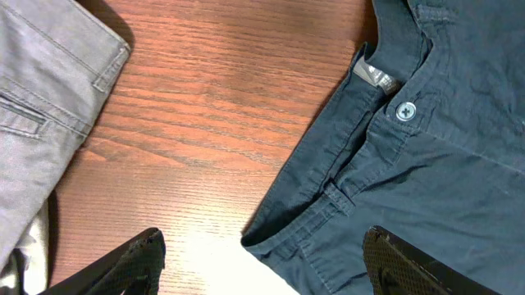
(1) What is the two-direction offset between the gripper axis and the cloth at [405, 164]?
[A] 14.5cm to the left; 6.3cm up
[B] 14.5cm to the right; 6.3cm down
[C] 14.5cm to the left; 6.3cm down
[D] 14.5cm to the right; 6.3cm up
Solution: B
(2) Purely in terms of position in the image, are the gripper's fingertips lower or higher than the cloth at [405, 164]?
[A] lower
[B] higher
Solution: A
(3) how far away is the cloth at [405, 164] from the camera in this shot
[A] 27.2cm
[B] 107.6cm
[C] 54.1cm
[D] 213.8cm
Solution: A
